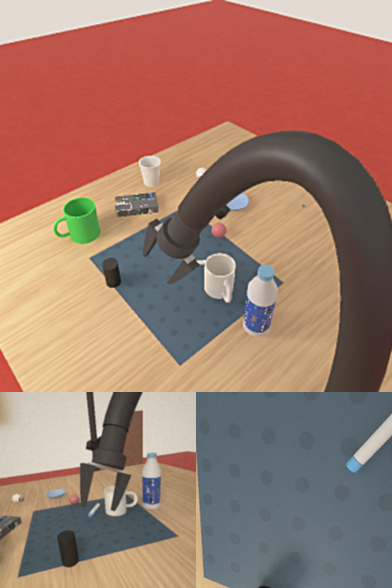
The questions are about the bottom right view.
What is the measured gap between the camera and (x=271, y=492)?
244 millimetres

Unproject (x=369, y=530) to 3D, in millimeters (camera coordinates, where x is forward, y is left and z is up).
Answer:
(200, -71, -38)

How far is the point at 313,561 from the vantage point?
9.19 inches

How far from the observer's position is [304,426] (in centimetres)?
21.5

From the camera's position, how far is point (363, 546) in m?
0.205

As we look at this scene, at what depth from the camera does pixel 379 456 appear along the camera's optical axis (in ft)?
0.614

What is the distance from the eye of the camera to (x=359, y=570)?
21.0 cm

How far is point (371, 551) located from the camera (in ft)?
0.662

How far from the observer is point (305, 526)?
0.759 ft

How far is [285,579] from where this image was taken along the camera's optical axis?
255 millimetres
